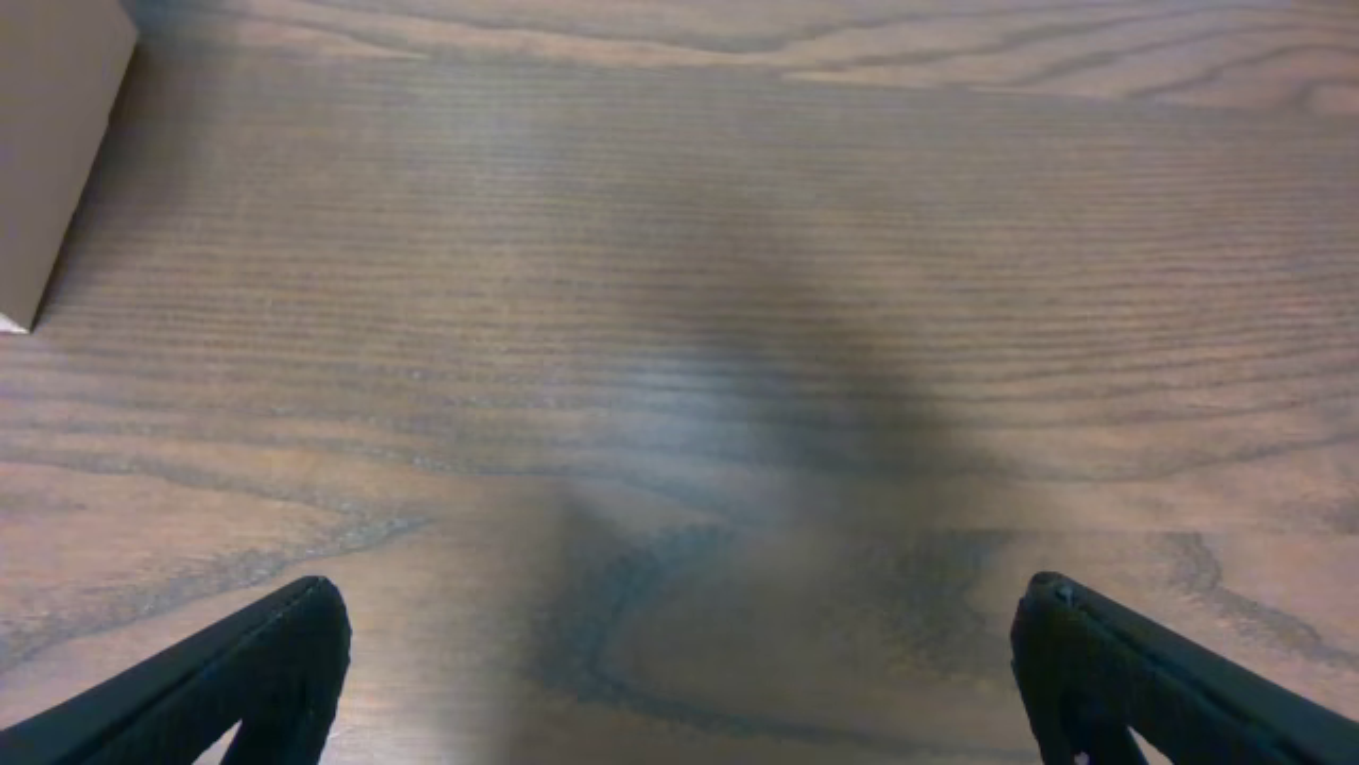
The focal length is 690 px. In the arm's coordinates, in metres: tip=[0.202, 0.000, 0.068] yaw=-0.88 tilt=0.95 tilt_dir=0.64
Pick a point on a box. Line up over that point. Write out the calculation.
Box: pixel (69, 39)
Spot straight below the gripper: (651, 692)
Offset right in the image ≈ -0.193 m
Offset up in the image ≈ 0.187 m
Image right, in the arm's axes = (cos(yaw), sin(yaw)) = (cos(-0.88), sin(-0.88)) = (0.637, -0.771)
Image up, in the arm's axes = (-sin(yaw), cos(yaw)) = (0.771, 0.637)
Move = offset right × image right + offset up × image up = -0.193 × (0.637, -0.771) + 0.187 × (0.771, 0.637) = (0.021, 0.268) m
Goal = tip + move = (0.202, 0.000) + (0.021, 0.268) = (0.223, 0.268) m
Distance to move = √(0.021² + 0.268²) = 0.269 m
Lined up before the move (within 0.02 m)? 0.269 ≥ 0.02, so no
